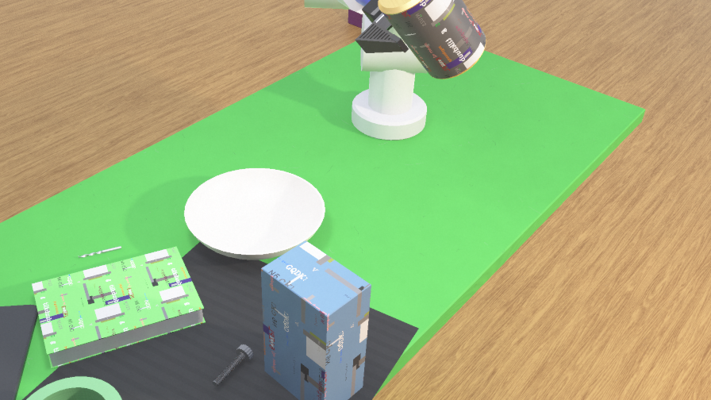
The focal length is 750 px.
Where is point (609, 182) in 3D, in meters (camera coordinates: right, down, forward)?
(0.762, -0.051, 2.249)

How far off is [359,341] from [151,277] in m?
0.30

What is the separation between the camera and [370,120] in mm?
1220

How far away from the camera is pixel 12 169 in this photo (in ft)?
7.07

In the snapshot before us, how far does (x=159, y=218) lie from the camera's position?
3.435 ft

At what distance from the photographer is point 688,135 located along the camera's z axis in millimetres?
2489

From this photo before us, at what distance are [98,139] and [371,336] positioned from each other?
166.0 centimetres

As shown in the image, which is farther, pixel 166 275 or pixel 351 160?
pixel 351 160

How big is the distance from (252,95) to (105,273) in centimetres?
50.8

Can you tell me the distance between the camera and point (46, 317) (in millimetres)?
859

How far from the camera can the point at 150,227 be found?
1.03m

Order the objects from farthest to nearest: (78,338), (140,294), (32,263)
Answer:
(32,263) > (140,294) > (78,338)

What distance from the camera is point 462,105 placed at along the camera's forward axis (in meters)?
1.34

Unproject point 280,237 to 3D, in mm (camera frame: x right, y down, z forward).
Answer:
(-102, 51, 1021)

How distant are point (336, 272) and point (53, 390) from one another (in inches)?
12.07

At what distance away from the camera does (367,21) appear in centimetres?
114.7

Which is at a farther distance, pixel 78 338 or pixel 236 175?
pixel 236 175
